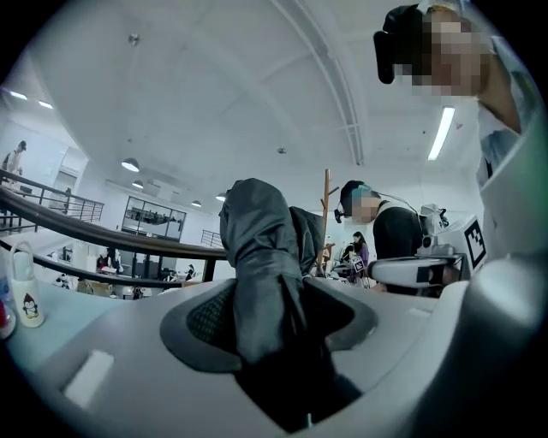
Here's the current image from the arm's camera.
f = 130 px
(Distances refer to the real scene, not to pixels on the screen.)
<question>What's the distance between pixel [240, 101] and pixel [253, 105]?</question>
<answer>Somewhere around 1.0 ft.</answer>
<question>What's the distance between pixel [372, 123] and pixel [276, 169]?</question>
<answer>Somewhere around 10.2 ft.</answer>
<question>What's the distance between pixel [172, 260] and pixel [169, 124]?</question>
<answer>Somewhere around 23.0 ft.</answer>
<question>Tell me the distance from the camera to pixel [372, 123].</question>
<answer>The depth is 6.0 ft.</answer>
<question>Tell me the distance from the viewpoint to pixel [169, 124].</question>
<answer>That's 7.9 ft.</answer>
